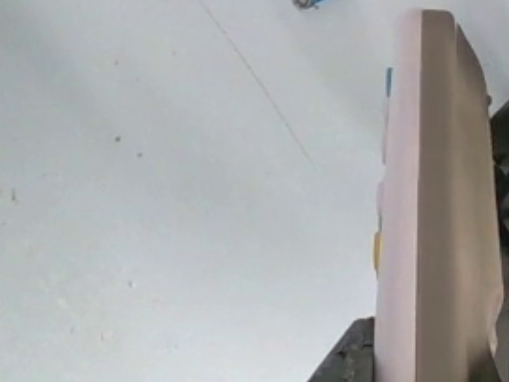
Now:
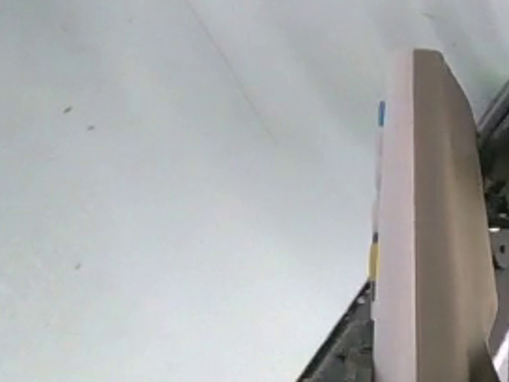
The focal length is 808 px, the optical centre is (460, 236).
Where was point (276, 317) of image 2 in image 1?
[318, 330]
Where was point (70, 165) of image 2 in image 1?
[121, 190]
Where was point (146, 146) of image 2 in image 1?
[191, 171]
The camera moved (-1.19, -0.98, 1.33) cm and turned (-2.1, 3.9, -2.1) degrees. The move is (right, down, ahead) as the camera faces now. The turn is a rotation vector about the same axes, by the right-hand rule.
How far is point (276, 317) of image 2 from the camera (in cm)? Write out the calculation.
Same point in image 1: (318, 330)
Lens distortion: small
Corrected for the turn = (318, 330) rotated by (2.1, -3.9, 2.1) degrees = (258, 295)
Disparity in y = 295 - 317 = -22 px
Pixels from centre = 295 - 236 = 59 px
Depth = (focal length * move down - pixels from centre * move ahead) / disparity = (808 * (-0.98) - 59 * 1.33) / (-22) = (-791.84 - 78.47) / (-22) = -870.31 / (-22) = 39.6 cm
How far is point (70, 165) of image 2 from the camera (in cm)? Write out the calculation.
Same point in image 1: (121, 190)
Lens distortion: small
Corrected for the turn = (121, 190) rotated by (2.1, -3.9, 2.1) degrees = (56, 144)
Disparity in y = 144 - 165 = -21 px
Pixels from centre = 144 - 236 = -92 px
Depth = (focal length * move down - pixels from centre * move ahead) / disparity = (808 * (-0.98) - (-92) * 1.33) / (-21) = (-791.84 - (-122.36)) / (-21) = -669.48 / (-21) = 31.9 cm
